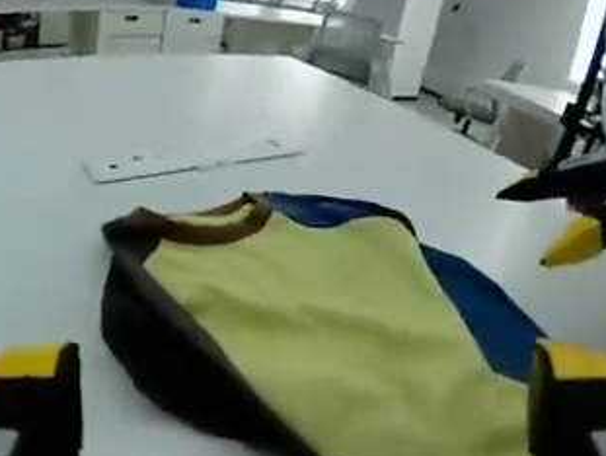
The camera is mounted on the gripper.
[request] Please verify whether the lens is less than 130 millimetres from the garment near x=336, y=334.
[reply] nope
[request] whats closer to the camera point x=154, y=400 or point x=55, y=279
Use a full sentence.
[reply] From the camera's viewpoint, the closer of point x=154, y=400 and point x=55, y=279 is point x=154, y=400.
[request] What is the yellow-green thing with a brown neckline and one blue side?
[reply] A shirt
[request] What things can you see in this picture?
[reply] A shirt, a flat white strip, tables, chairs, drawers and gripper parts
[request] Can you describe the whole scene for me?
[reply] A multicoloured shirt lies on a big white table in what looks like an office or lab, with a flat white strip behind it. Black and yellow gripper parts show at the edges of the view. Chairs, drawers and another table are in the background.
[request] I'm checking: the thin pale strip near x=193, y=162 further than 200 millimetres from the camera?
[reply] yep
